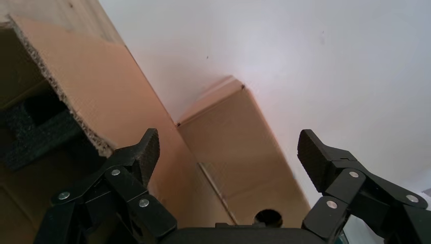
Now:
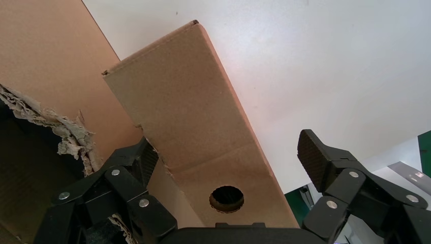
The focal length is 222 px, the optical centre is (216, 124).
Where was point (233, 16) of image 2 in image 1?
[258, 59]
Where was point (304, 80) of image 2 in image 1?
[325, 111]
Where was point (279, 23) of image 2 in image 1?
[299, 64]
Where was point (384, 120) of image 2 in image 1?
[409, 147]
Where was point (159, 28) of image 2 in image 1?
[195, 72]
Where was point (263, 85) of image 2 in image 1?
[287, 117]
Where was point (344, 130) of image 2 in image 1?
[369, 157]
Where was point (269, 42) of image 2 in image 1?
[291, 80]
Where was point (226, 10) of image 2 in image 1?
[252, 55]
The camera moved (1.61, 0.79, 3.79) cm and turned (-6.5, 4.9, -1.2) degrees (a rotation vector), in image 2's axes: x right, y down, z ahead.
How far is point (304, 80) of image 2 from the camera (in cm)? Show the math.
In image 1: (325, 111)
Lens distortion: small
With the camera's turn undone = (325, 111) rotated by (6.5, -4.9, 1.2) degrees = (304, 88)
Parallax in y = 88 − 80 = 8 px, too small to triangulate
Estimated depth ≈ 33.3 cm
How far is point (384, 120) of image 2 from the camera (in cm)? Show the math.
In image 1: (409, 147)
Lens distortion: small
With the camera's turn undone = (409, 147) rotated by (6.5, -4.9, 1.2) degrees = (377, 125)
Parallax in x = 377 − 384 = -7 px, too small to triangulate
Estimated depth ≈ 37.0 cm
